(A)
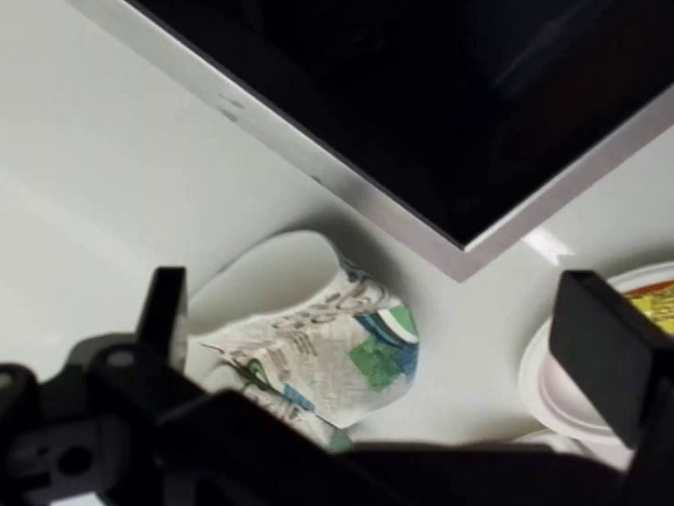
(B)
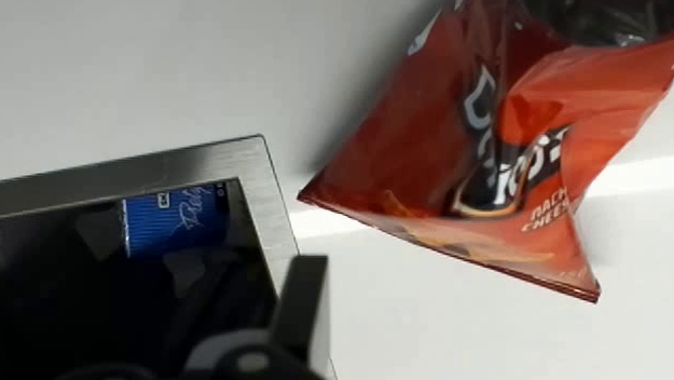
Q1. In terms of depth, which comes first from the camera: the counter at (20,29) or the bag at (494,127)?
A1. The bag.

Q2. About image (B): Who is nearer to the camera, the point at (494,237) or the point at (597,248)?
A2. The point at (494,237).

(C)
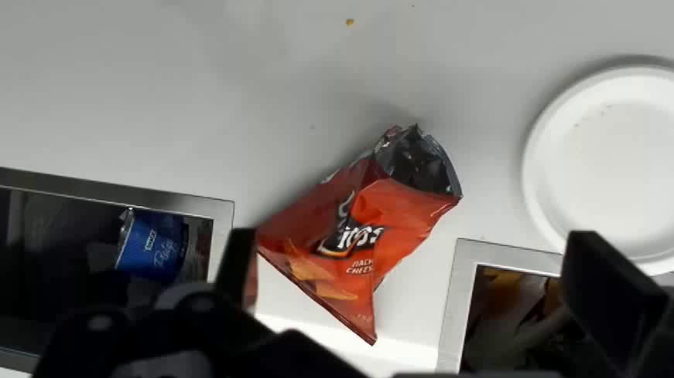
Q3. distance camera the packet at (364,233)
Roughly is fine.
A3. 38 cm.

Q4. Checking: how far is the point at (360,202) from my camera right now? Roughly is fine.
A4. 36 cm.

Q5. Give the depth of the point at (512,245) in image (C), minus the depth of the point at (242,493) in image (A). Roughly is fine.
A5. 36 cm.

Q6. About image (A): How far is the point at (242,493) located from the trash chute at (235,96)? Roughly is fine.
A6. 26 cm.

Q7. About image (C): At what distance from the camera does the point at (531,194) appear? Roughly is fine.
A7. 43 cm.

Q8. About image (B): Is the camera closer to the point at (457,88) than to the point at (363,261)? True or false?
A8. True.

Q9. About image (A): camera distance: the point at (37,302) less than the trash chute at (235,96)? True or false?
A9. False.

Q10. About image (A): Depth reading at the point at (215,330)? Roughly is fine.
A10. 36 cm.

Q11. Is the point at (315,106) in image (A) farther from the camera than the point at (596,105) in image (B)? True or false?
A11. True.

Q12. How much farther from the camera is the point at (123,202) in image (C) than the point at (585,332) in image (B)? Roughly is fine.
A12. 12 cm.

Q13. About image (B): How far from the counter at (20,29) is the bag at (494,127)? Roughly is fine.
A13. 22 cm.

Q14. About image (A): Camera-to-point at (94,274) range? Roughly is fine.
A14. 38 cm.

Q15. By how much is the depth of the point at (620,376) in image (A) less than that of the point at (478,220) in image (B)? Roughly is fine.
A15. 12 cm.

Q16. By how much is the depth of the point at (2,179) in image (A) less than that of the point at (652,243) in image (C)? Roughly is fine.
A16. 10 cm.

